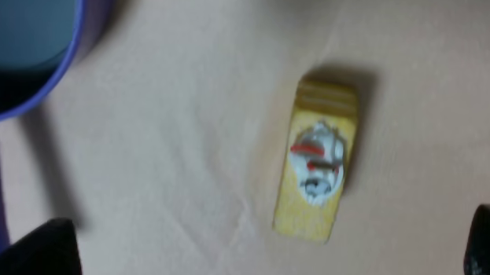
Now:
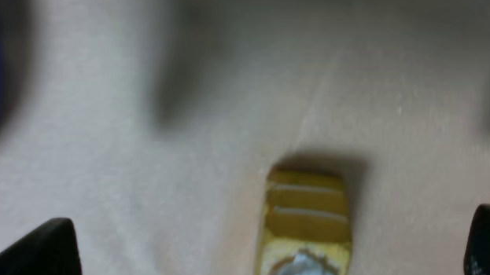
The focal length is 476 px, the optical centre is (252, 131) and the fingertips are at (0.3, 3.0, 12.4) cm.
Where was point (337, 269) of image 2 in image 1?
[345, 140]
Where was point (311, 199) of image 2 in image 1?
[330, 95]
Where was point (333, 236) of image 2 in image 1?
[343, 113]
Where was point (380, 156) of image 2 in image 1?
[386, 71]
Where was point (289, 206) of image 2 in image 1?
[313, 97]
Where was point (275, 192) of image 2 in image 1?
[303, 89]
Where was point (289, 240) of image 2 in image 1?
[311, 112]
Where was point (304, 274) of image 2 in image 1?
[320, 137]
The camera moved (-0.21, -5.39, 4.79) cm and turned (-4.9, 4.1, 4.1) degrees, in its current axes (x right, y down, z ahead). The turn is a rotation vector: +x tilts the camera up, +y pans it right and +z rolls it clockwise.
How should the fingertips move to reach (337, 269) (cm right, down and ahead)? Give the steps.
Same point in image 1: (345, 140)
Lens distortion: small
With the camera's turn undone = (345, 140) rotated by (4.9, -4.1, -4.1) degrees = (309, 94)
Parallax in y = 94 - 269 = -175 px
Pixels from centre = 94 - 131 = -37 px
Depth = (focal length * move down - pixels from centre * move ahead) / parallax = (476 * (-5.39) - (-37) * 4.79) / (-175) = (-2565.64 - (-177.23)) / (-175) = -2388.41 / (-175) = 13.6 cm
Right of the camera = (x - centre x) * depth / focal length = (337 - 252) * 13.6 / 476 = 2.4 cm
Down from the camera = (y - centre y) * depth / focal length = (269 - 131) * 13.6 / 476 = 3.9 cm
Offset = (right, down, depth) - fingertips = (2.4, 3.9, 13.6) - (0.3, 3.0, 12.4) = (2.1, 0.9, 1.2) cm
Between the fingers? maybe
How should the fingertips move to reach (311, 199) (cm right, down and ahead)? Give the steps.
Same point in image 1: (330, 95)
Lens distortion: small
With the camera's turn undone = (330, 95) rotated by (4.9, -4.1, -4.1) degrees = (292, 50)
Parallax in y = 50 - 199 = -149 px
Pixels from centre = 50 - 131 = -81 px
Depth = (focal length * move down - pixels from centre * move ahead) / parallax = (476 * (-5.39) - (-81) * 4.79) / (-149) = (-2565.64 - (-387.99)) / (-149) = -2177.65 / (-149) = 14.6 cm
Right of the camera = (x - centre x) * depth / focal length = (311 - 252) * 14.6 / 476 = 1.8 cm
Down from the camera = (y - centre y) * depth / focal length = (199 - 131) * 14.6 / 476 = 2.1 cm
Offset = (right, down, depth) - fingertips = (1.8, 2.1, 14.6) - (0.3, 3.0, 12.4) = (1.5, -0.9, 2.2) cm
Between the fingers? no
